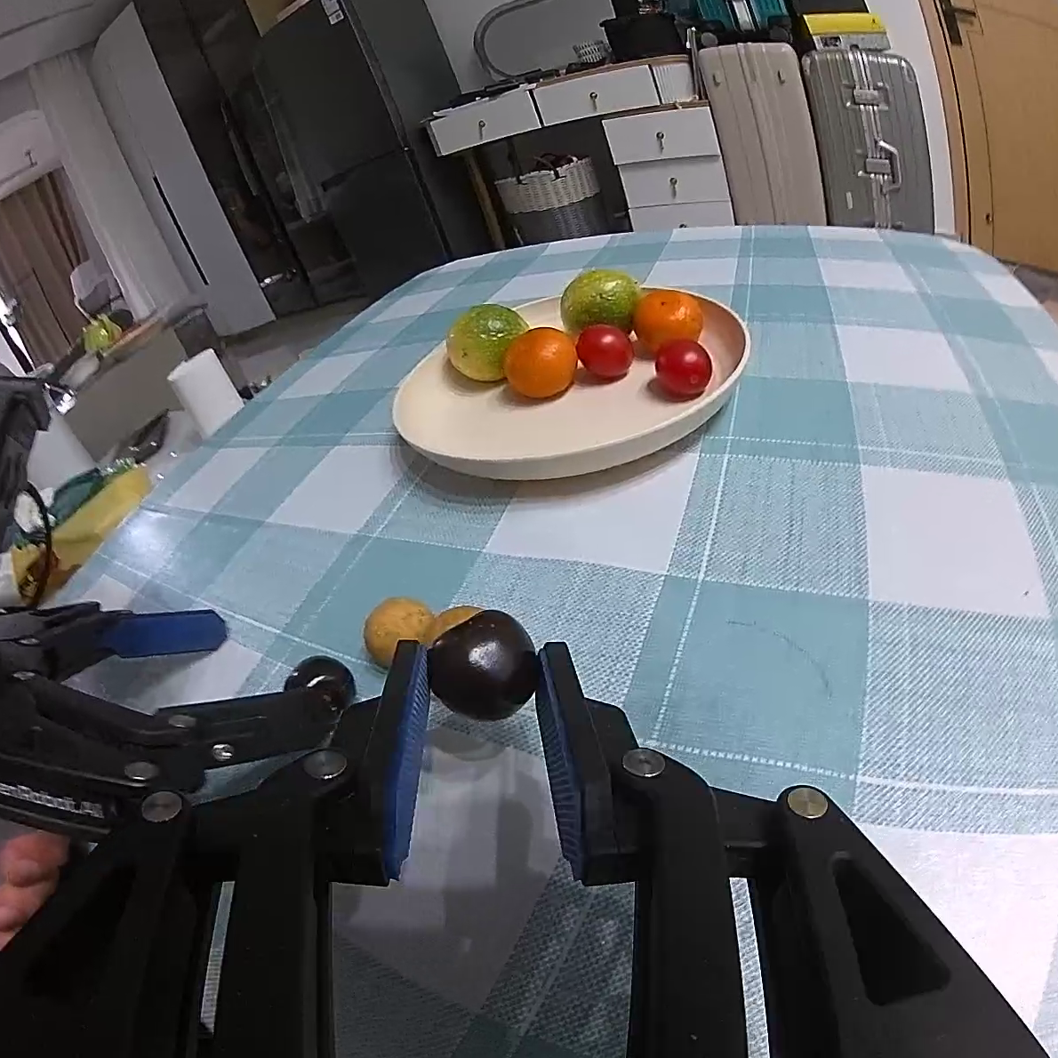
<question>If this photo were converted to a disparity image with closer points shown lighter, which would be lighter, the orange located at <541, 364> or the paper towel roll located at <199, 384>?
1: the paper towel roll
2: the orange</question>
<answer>2: the orange</answer>
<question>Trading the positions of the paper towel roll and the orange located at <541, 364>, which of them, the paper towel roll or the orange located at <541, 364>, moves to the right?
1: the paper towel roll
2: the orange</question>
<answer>1: the paper towel roll</answer>
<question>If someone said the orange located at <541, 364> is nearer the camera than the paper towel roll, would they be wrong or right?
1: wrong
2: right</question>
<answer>2: right</answer>
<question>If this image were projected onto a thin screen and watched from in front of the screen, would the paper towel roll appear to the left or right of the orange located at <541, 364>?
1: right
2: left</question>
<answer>2: left</answer>
